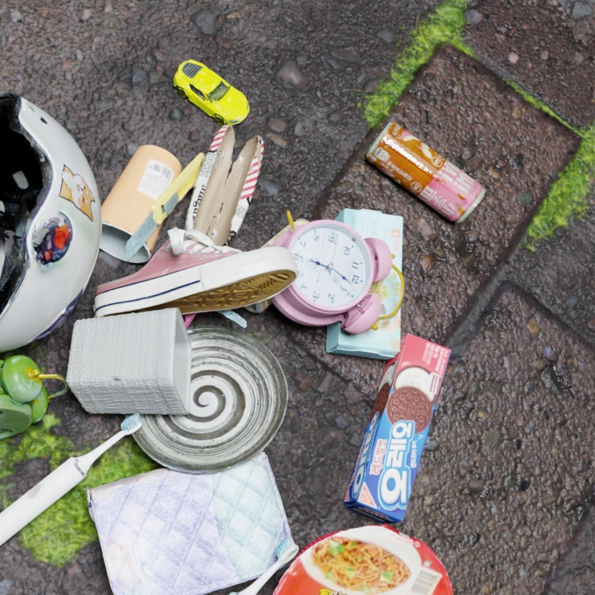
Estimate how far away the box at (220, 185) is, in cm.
89.7
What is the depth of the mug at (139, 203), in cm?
87.5
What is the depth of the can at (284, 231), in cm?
88.7
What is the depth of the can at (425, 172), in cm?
95.2
